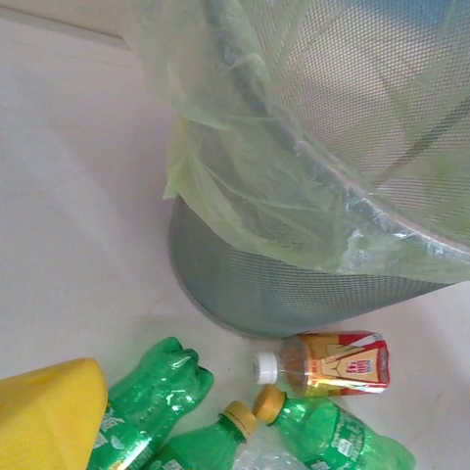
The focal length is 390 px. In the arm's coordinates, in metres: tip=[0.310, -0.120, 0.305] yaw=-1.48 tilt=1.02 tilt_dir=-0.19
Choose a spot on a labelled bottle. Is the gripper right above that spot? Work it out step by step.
Labelled bottle: pixel (318, 364)
Spot straight below the gripper: (157, 425)
Gap right in the image: about 0.133 m
Gap up in the image: about 0.052 m
Image right, in the arm's axes = (cos(yaw), sin(yaw)) = (cos(-1.48), sin(-1.48)) = (0.091, -0.996)
Image up, in the arm's axes = (-sin(yaw), cos(yaw)) = (0.996, 0.091)
Move = gap right * image right + gap up * image up = 0.133 * (0.091, -0.996) + 0.052 * (0.996, 0.091) = (0.064, -0.128) m
Target = tip + move = (0.310, -0.120) + (0.064, -0.128) = (0.374, -0.248) m
Distance to move = sqrt(0.064^2 + (-0.128)^2) = 0.143 m
Lined up (within 0.02 m)? 0.143 >= 0.02, so no
